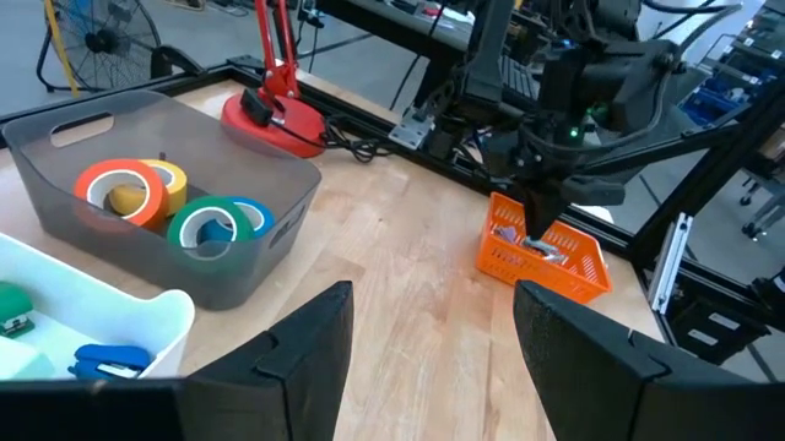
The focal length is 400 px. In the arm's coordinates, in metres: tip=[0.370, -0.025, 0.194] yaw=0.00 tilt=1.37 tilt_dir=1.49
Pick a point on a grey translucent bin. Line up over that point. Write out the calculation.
Grey translucent bin: pixel (60, 213)
Where the gripper would land: below the image
Offset right in the image ≈ -0.212 m
Offset up in the image ≈ 0.162 m
Image right, in the arm's axes = (cos(yaw), sin(yaw)) = (cos(0.00), sin(0.00)) = (1.000, 0.000)
Image up, in the arm's axes = (-sin(yaw), cos(yaw)) = (0.000, 1.000)
Move = offset right × image right + offset up × image up = -0.212 × (1.000, 0.000) + 0.162 × (0.000, 1.000) = (-0.212, 0.162) m
Target = tip + move = (0.370, -0.025) + (-0.212, 0.162) = (0.158, 0.137) m
Distance to move = √((-0.212)² + 0.162²) = 0.267 m
Already lined up (within 0.02 m)? 0.267 ≥ 0.02, so no
